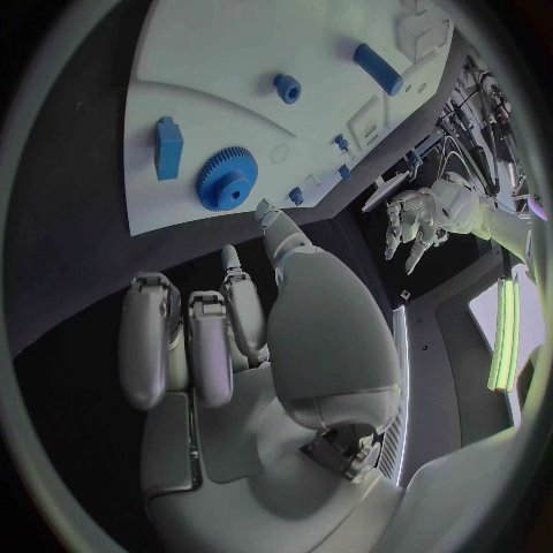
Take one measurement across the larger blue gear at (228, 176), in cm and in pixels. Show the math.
Actual size ≈ 5.7 cm
Endpoints: (202, 204), (251, 154)
Size in pixels = √((251 - 202)² + (204 - 154)²) = 70 px
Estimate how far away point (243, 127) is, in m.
0.10
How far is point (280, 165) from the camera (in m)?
0.17
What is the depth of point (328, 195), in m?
0.40
